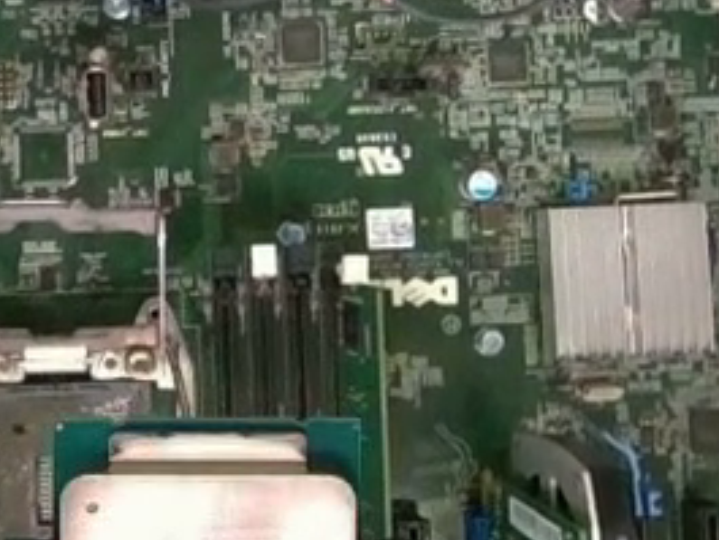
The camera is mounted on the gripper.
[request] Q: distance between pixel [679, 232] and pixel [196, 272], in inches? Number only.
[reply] 5.2
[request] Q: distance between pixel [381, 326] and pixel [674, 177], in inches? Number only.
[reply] 4.0
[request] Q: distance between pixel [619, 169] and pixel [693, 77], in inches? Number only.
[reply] 1.3
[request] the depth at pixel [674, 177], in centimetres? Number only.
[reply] 32.2
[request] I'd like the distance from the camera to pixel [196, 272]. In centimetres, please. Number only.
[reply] 29.9
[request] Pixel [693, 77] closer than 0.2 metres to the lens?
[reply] no
